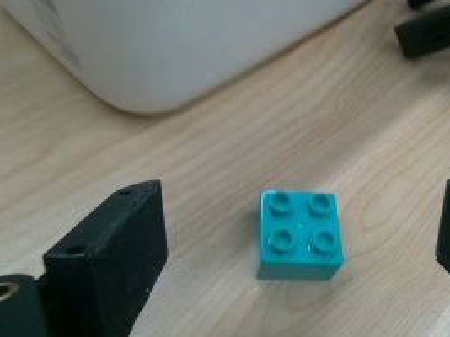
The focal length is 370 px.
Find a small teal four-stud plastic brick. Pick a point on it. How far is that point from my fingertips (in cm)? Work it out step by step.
Where the fingertips would meet: pixel (297, 205), depth ≈ 11.4 cm
Small teal four-stud plastic brick: pixel (299, 246), depth ≈ 13.8 cm
Ahead = object depth - fingertip depth = 13.8 - 11.4 = 2.4 cm
Right of the fingertips ≈ 0.3 cm
Down from the fingertips ≈ 1.7 cm
Total distance = sqrt(ahead^2 + right^2 + down^2) = sqrt(2.4^2 + 0.3^2 + 1.7^2) = 3.0 cm
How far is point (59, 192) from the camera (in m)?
0.161
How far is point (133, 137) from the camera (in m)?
0.182
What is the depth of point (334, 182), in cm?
18.0
